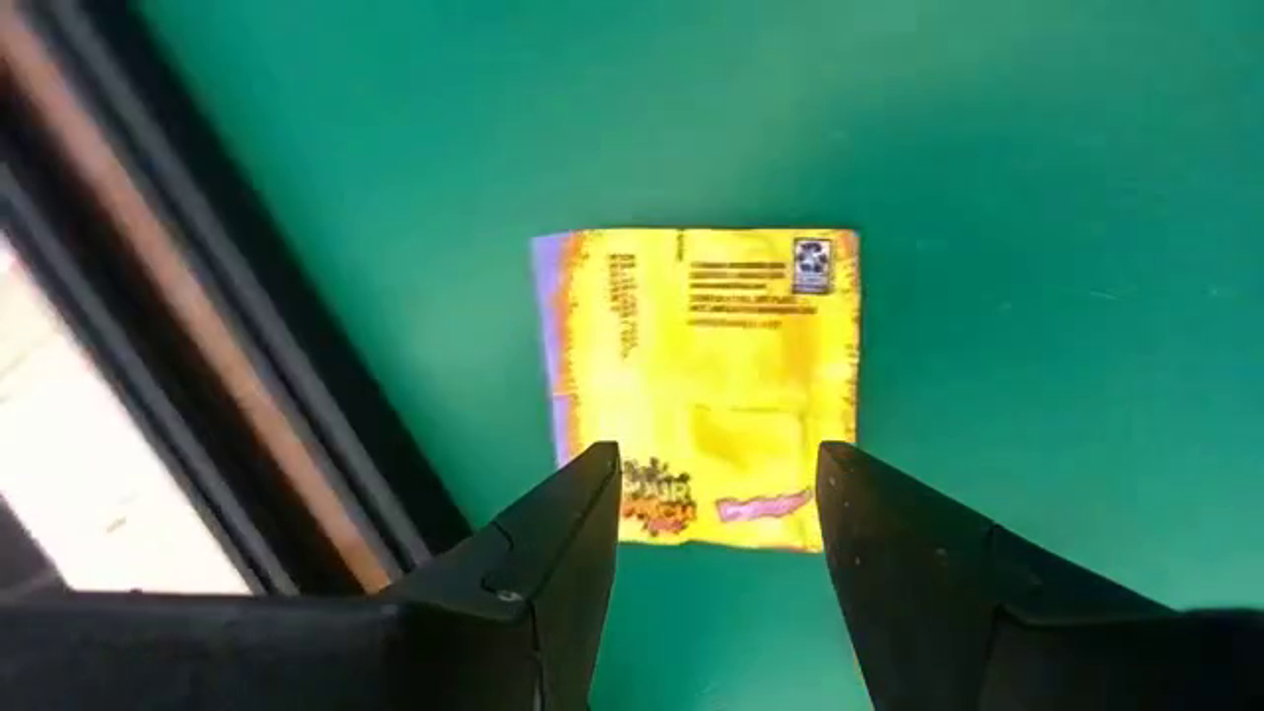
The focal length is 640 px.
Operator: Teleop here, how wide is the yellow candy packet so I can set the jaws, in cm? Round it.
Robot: 7
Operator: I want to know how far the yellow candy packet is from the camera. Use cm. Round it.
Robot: 15
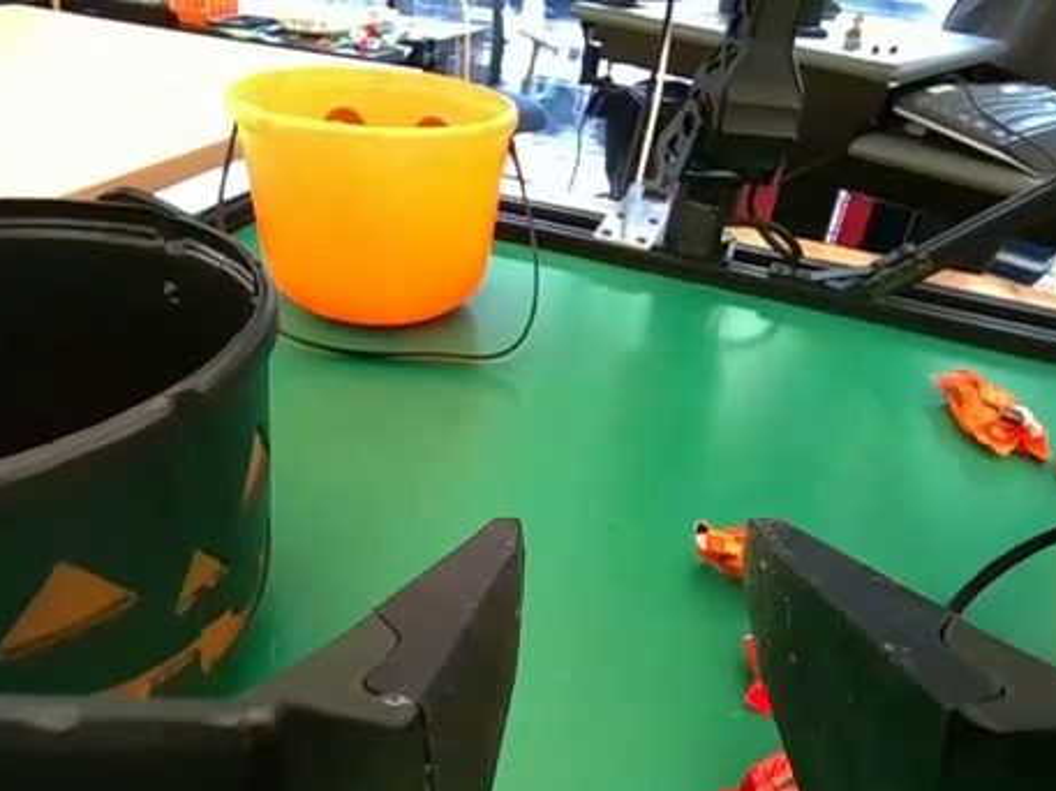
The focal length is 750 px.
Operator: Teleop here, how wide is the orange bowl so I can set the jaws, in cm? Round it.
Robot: 15
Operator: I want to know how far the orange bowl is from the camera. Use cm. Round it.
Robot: 42
